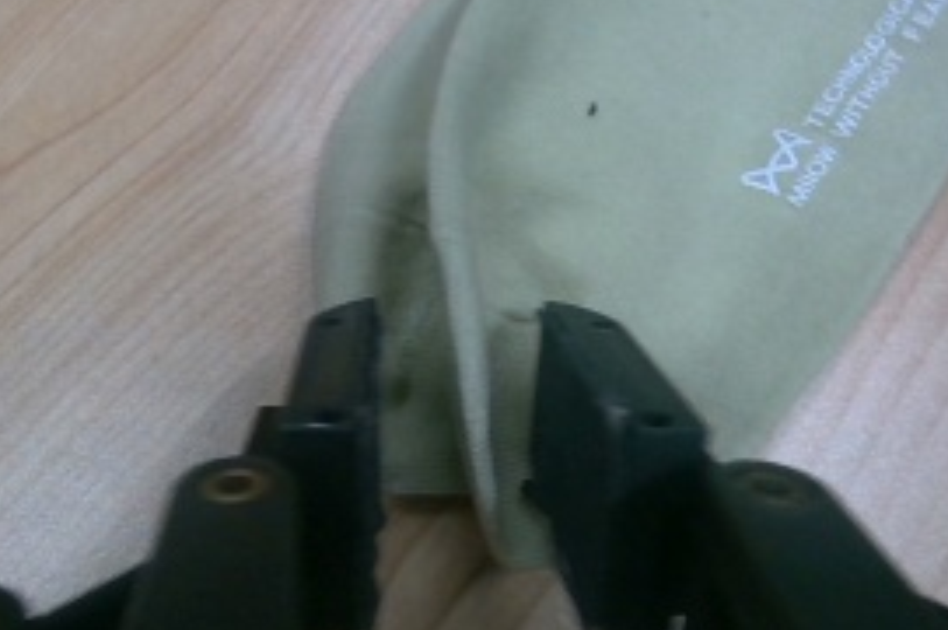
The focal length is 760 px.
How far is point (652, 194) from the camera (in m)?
0.106
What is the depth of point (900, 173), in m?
0.126
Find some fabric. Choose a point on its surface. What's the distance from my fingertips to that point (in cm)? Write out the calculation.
Where the fingertips would meet: pixel (453, 393), depth: about 11.4 cm
Fabric: pixel (652, 127), depth: about 11.0 cm
Forward = object depth - fingertip depth = 11.0 - 11.4 = -0.4 cm
Right of the fingertips: about 2.9 cm
Down from the fingertips: about -3.9 cm
Total distance = sqrt(forward^2 + right^2 + down^2) = sqrt((-0.4)^2 + 2.9^2 + (-3.9)^2) = 4.9 cm
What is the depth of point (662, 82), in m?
0.112
